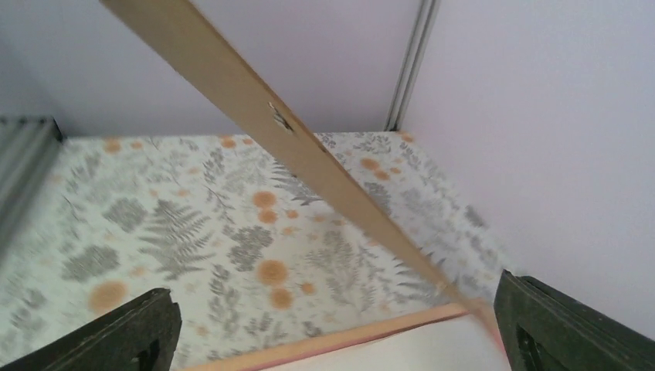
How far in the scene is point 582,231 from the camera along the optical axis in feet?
1.41

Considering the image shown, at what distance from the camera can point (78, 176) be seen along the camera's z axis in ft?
1.75

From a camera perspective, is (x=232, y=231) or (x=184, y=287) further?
(x=232, y=231)

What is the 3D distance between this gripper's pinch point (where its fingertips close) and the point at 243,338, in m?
0.33

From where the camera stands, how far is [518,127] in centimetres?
50.9

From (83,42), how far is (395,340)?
682 millimetres

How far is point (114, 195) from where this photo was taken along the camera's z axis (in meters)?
0.51

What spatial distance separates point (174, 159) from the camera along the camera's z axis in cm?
60.1

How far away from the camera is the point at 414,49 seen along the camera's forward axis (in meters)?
0.72

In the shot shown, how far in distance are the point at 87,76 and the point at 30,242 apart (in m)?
0.33

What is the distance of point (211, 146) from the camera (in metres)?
0.65

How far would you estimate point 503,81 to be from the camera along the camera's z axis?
1.735ft

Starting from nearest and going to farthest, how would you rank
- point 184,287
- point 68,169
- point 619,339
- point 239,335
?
point 619,339 < point 239,335 < point 184,287 < point 68,169

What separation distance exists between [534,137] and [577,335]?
502 millimetres

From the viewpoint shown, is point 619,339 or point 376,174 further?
point 376,174

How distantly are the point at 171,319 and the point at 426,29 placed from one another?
75.0cm

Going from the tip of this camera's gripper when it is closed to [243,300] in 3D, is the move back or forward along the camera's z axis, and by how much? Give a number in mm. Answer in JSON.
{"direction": "forward", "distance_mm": 317}

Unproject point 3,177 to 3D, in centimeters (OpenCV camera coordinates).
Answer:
(-49.7, -1.7, 50.2)

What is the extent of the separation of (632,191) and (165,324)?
0.48 meters

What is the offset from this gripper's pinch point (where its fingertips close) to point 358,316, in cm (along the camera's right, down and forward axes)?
(3.6, 12.8, 32.3)

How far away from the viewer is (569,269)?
1.477ft

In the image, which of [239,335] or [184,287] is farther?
[184,287]

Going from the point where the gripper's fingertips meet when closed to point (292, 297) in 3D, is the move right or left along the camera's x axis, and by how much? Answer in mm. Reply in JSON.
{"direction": "left", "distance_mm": 49}

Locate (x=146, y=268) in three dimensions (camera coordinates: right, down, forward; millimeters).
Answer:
(-236, 103, 425)

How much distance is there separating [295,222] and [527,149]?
1.220 ft

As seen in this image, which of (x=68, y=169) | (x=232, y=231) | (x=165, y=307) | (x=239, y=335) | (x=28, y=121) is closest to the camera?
(x=165, y=307)

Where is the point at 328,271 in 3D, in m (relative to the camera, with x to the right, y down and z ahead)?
(0.000, 0.116, 0.464)
